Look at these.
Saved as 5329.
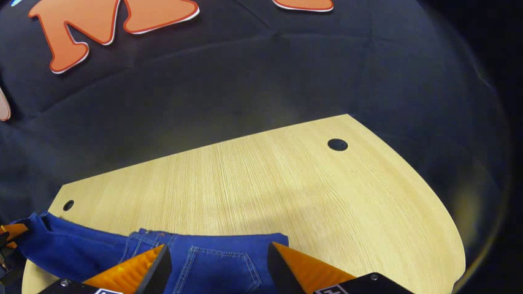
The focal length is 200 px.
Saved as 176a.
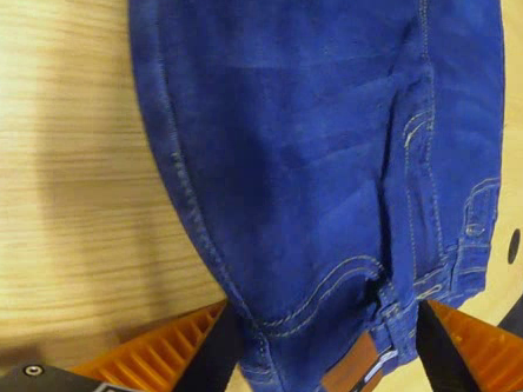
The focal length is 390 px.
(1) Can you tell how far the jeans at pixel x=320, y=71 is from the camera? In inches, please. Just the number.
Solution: 6.0
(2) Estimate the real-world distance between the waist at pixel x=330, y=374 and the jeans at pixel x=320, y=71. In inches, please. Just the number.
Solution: 6.8
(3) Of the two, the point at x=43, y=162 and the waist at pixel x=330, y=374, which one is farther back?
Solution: waist at pixel x=330, y=374
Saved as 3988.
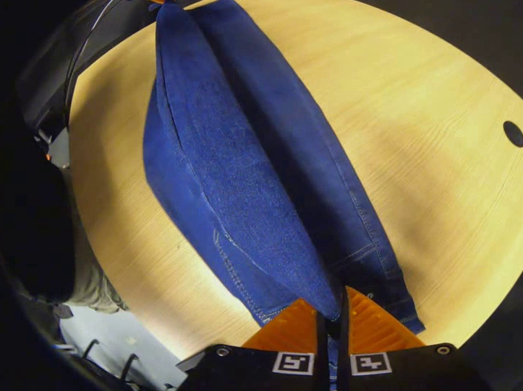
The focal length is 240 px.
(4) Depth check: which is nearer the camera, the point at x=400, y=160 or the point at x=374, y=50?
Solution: point at x=400, y=160
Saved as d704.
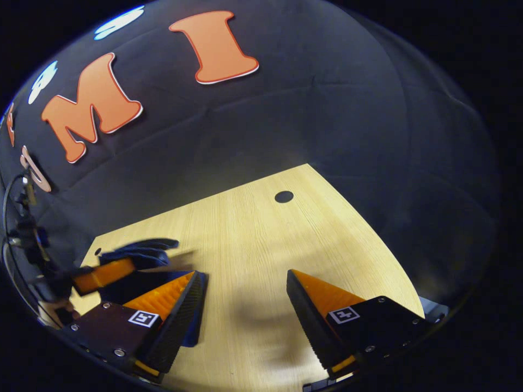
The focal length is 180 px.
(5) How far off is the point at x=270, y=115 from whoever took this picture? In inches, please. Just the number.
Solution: 17.9
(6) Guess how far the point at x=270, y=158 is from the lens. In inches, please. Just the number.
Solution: 21.9
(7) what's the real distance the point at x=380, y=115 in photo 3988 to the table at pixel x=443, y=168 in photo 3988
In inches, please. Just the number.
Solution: 4.3
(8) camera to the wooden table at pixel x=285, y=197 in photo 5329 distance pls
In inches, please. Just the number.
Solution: 15.3
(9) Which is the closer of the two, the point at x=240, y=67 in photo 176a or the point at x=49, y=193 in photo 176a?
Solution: point at x=49, y=193 in photo 176a
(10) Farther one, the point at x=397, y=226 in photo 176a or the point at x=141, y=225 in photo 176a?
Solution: point at x=397, y=226 in photo 176a
